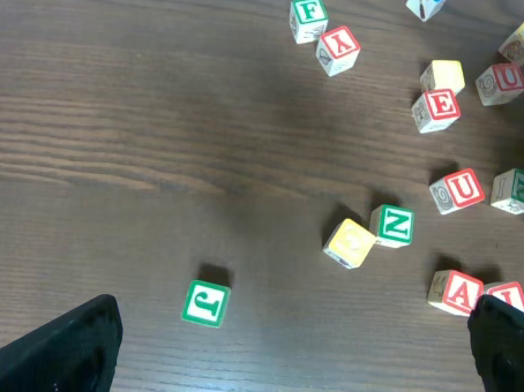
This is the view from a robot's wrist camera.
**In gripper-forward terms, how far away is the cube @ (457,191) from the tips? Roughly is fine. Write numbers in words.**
two hundred twenty-two millimetres

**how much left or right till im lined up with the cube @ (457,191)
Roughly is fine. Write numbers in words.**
right by one hundred forty-five millimetres

